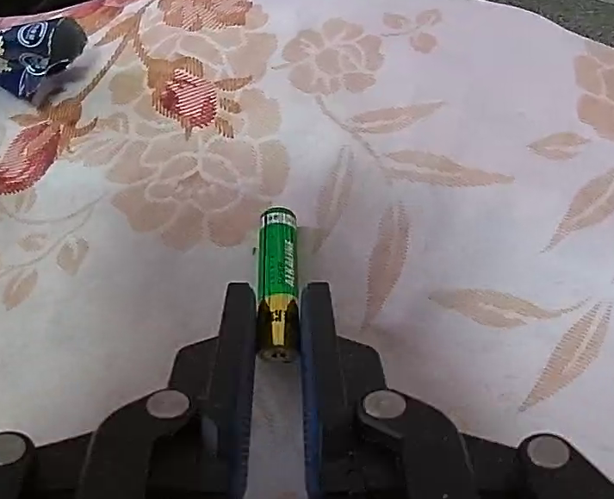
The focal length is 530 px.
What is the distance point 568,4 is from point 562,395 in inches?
38.32

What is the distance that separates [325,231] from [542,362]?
6.4cm

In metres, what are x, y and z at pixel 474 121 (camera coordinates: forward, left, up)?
(0.142, -0.048, 0.035)

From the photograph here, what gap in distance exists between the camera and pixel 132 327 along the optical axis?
127 mm

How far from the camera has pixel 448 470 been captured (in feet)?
0.230

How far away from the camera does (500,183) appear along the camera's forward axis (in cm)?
13.3

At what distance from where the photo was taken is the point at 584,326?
11.2cm

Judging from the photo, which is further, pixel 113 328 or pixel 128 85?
pixel 128 85

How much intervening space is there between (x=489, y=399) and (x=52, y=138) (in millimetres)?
157

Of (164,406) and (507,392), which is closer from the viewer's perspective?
(164,406)

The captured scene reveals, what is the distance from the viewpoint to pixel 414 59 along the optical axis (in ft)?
0.513

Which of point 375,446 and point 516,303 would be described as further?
point 516,303

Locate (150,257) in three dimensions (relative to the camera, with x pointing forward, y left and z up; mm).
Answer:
(139, 42, -3)

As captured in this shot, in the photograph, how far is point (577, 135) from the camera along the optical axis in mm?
133

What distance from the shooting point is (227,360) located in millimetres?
96

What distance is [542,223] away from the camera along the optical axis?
0.411 feet

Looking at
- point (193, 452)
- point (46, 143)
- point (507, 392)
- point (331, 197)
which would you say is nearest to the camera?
point (193, 452)

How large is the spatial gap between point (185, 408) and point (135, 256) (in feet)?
0.219

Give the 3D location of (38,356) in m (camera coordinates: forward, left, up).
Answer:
(0.121, 0.067, -0.029)

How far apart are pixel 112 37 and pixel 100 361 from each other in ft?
0.432

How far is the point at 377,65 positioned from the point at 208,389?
11.4cm

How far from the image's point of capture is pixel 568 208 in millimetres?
125

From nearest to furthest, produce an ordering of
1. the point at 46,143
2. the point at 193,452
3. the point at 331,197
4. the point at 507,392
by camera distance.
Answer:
the point at 193,452 → the point at 507,392 → the point at 331,197 → the point at 46,143
